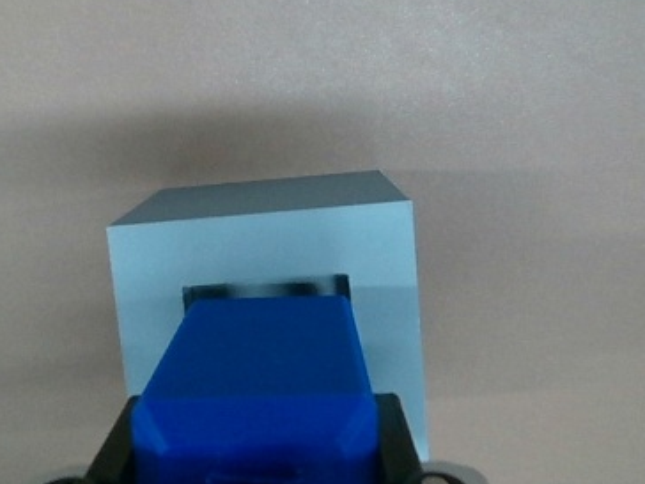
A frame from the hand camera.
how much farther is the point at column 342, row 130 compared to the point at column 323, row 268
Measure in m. 0.067
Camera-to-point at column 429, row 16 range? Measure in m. 0.265
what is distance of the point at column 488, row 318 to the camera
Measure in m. 0.294
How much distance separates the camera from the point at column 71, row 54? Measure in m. 0.263
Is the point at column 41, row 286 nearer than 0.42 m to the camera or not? Yes.
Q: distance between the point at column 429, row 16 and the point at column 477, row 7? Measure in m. 0.019
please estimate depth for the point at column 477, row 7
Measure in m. 0.265
